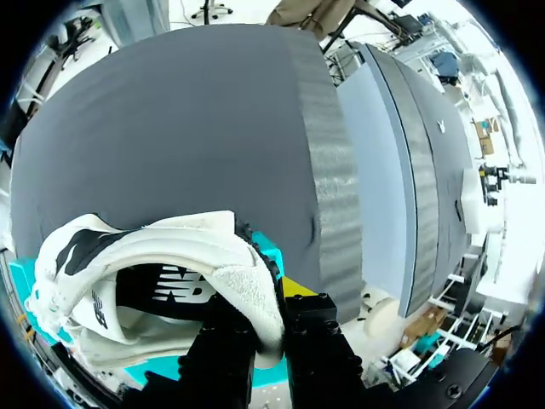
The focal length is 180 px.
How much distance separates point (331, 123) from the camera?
1.317 feet

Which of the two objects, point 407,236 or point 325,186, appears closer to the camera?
point 325,186

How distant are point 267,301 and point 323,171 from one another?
14.33 inches

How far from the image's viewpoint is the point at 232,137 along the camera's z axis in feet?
1.134

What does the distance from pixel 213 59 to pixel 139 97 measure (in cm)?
21.2

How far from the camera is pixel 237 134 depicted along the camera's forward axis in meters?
0.347

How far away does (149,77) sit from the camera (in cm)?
28.9

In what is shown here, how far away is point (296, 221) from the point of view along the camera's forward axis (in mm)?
378

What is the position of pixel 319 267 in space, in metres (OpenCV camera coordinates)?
(0.113, 0.135, 0.393)

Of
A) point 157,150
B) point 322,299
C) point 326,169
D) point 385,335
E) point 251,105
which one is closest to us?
point 322,299

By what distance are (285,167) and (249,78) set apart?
9.55 inches

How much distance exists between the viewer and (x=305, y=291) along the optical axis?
0.323ft

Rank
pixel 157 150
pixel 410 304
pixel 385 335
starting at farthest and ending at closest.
pixel 385 335
pixel 410 304
pixel 157 150

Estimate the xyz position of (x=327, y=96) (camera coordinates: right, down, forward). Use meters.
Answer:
(0.152, -0.302, 0.400)

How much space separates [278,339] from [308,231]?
32.3 centimetres

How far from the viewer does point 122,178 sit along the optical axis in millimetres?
289

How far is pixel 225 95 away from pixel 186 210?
0.881 ft

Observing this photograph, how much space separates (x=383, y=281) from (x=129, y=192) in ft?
3.297

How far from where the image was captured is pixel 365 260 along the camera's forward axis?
0.814 metres

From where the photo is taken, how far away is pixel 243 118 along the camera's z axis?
1.149 feet

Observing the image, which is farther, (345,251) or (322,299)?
(345,251)

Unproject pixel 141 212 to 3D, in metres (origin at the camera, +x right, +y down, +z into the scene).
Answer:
(-0.267, 0.008, 0.303)
